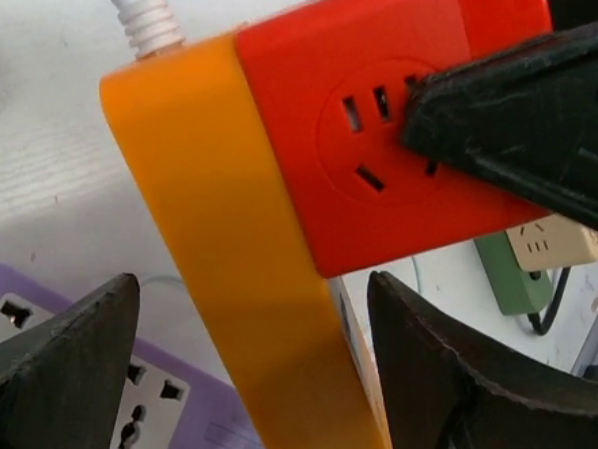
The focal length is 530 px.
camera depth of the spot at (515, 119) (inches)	4
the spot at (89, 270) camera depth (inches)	9
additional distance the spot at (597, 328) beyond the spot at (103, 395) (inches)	18
